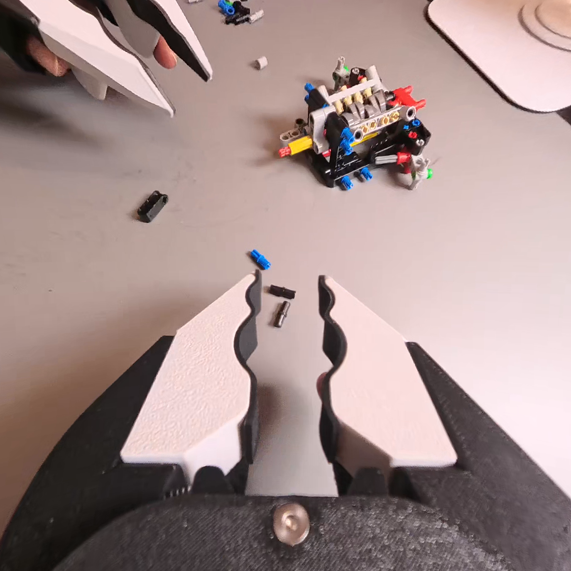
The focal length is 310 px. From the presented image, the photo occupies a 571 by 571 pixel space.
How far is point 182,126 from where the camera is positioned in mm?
254

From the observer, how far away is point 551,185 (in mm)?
229

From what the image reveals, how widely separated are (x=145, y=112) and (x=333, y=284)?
232 mm

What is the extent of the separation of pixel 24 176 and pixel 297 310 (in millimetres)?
218

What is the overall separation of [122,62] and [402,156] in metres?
0.175

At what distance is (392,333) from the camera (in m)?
0.095

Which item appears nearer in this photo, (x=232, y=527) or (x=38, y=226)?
(x=232, y=527)

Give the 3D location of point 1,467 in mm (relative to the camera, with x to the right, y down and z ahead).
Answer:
(-141, 92, 152)

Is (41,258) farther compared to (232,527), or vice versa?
(41,258)

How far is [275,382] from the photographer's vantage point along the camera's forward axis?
0.558ft

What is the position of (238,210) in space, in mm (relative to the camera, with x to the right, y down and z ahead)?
(-32, -50, 220)

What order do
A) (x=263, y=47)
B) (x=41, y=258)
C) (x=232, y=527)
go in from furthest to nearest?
(x=263, y=47)
(x=41, y=258)
(x=232, y=527)

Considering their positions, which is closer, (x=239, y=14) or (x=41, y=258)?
(x=41, y=258)

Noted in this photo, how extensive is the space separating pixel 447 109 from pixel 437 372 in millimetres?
264

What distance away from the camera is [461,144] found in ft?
0.809

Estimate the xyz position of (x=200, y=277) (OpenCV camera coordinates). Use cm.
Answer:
(-5.3, -0.3, 19.8)

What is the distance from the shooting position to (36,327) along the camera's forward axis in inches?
7.25

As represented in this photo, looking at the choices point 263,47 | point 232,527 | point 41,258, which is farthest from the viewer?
point 263,47

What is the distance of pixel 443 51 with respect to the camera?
29.4 cm

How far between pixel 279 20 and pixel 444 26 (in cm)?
15.4

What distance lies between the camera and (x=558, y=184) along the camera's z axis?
22.9 centimetres

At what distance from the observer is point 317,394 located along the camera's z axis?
167 mm

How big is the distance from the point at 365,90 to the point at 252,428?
0.235m
